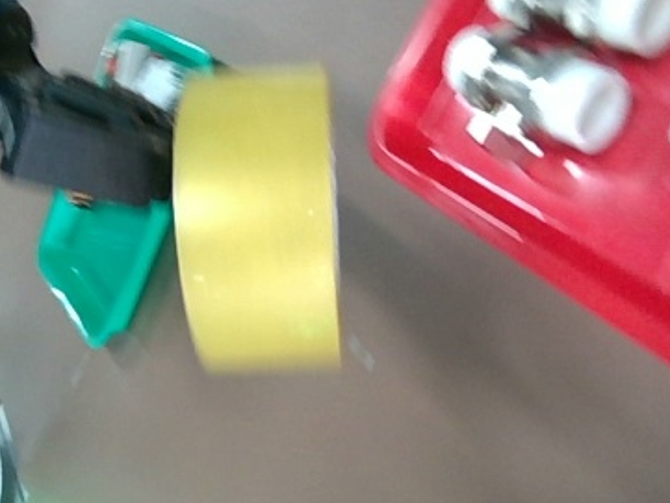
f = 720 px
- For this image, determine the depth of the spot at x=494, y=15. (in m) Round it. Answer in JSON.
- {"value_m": 0.48}
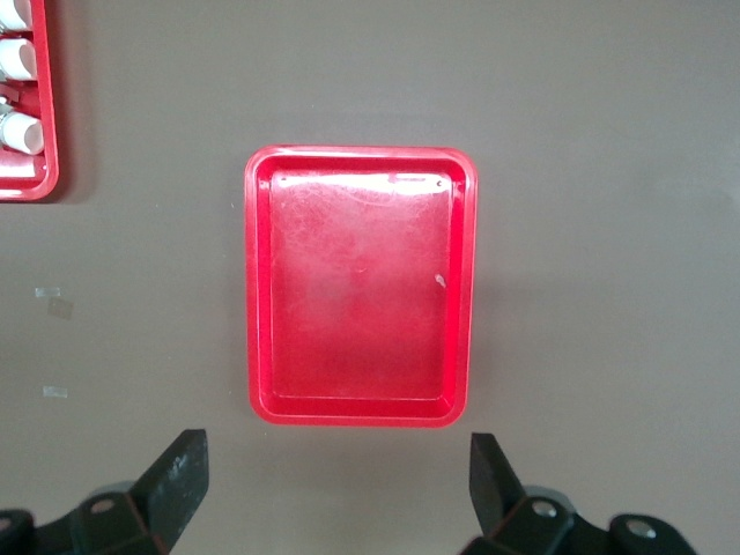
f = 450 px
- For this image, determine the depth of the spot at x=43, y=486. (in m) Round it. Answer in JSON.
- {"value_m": 0.59}
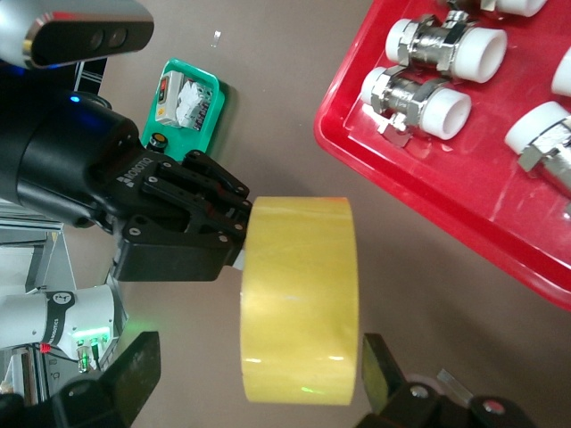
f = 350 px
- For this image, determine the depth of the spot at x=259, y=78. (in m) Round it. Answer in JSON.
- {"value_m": 0.56}
